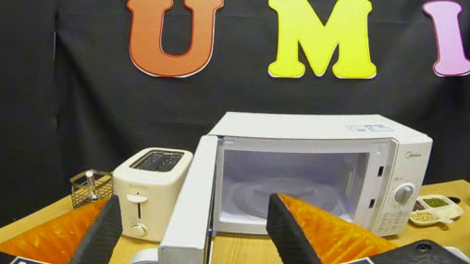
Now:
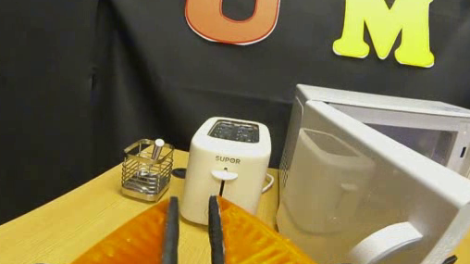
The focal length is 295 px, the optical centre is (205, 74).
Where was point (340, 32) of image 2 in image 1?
[275, 55]
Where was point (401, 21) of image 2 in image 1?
[338, 36]
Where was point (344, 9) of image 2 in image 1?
[278, 32]
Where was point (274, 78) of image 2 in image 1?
[214, 105]
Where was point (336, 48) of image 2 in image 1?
[271, 71]
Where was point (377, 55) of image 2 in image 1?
[313, 72]
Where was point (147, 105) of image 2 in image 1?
[106, 137]
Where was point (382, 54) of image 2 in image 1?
[319, 71]
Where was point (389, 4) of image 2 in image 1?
[324, 20]
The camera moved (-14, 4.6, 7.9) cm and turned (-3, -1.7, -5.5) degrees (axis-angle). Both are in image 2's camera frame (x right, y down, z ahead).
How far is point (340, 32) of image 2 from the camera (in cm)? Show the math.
In image 1: (275, 55)
Lens distortion: too large to triangulate
Depth by eye ≈ 76.3 cm
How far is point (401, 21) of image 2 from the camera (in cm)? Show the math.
In image 1: (338, 36)
Lens distortion: too large to triangulate
Depth by eye ≈ 72.5 cm
